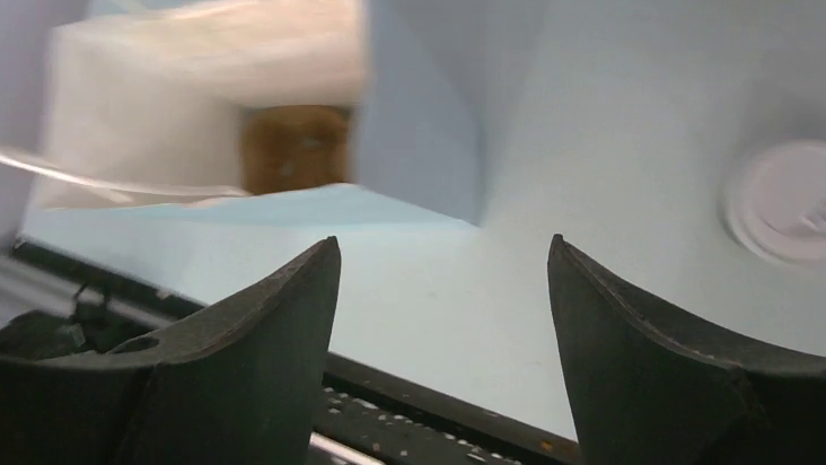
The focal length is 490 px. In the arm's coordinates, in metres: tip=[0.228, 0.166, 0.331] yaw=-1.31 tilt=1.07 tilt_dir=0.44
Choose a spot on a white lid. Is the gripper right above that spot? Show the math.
White lid: at (807, 194)
Spot straight below the gripper: (547, 263)
Gap right in the image ≈ 0.178 m
Gap up in the image ≈ 0.043 m
Image right, in the arm's axes = (cos(yaw), sin(yaw)) = (cos(-1.31), sin(-1.31)) = (0.258, -0.966)
Image up, in the arm's axes = (-sin(yaw), cos(yaw)) = (0.966, 0.258)
Move = gap right × image right + gap up × image up = 0.178 × (0.258, -0.966) + 0.043 × (0.966, 0.258) = (0.087, -0.161) m
Target = tip + move = (0.228, 0.166) + (0.087, -0.161) = (0.315, 0.005) m
Distance to move = √(0.087² + (-0.161)²) = 0.183 m
Lined up (within 0.02 m)? 0.183 ≥ 0.02, so no
